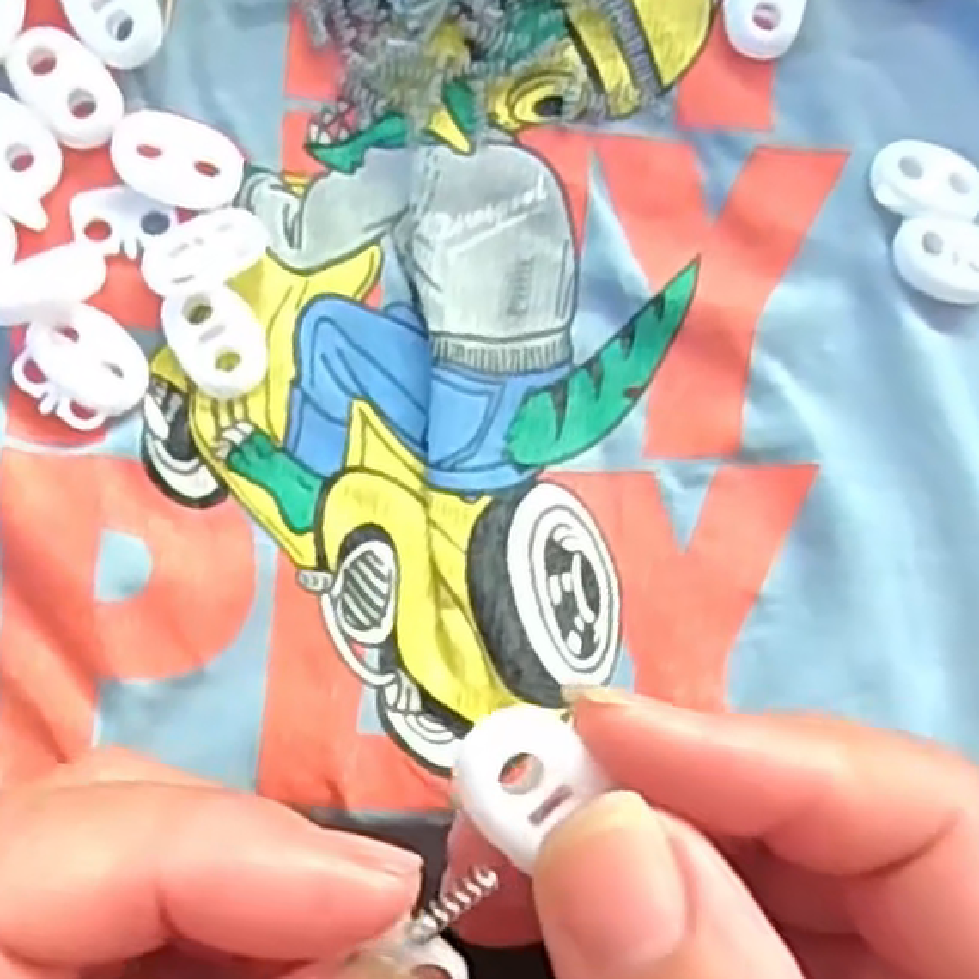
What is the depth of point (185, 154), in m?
0.22
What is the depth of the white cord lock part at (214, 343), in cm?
22.0
